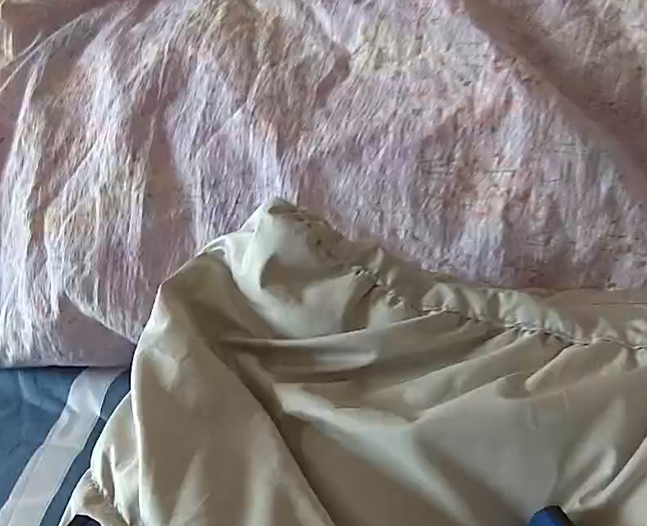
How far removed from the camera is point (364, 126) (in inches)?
9.13

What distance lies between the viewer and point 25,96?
11.29 inches

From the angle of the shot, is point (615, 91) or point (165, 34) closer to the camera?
point (615, 91)

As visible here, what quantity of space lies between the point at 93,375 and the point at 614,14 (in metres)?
0.38

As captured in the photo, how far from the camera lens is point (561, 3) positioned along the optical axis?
0.24 meters

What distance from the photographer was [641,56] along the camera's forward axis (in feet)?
0.77

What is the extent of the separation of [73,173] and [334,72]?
154 millimetres

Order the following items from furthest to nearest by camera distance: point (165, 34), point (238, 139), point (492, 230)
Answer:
point (165, 34) > point (238, 139) > point (492, 230)

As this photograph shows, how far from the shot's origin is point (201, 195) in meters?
0.25

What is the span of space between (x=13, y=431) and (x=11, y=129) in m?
0.20

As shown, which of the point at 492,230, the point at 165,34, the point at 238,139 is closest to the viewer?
the point at 492,230

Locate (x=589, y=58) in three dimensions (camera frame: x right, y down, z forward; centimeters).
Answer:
(14.3, -12.0, 23.7)

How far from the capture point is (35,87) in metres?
0.28

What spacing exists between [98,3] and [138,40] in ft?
0.25

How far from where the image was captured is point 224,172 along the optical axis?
244mm

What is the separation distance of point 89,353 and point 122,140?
12.1 cm

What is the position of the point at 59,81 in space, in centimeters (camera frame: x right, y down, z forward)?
(-16.8, -12.7, 28.5)

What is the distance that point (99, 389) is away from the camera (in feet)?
0.89

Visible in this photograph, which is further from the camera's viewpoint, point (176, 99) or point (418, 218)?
point (176, 99)

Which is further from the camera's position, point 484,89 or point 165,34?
point 165,34

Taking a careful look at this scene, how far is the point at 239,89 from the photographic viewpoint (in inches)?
9.73

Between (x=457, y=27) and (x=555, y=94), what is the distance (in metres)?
0.06

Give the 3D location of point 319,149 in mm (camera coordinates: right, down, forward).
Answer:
(-2, -53, 233)
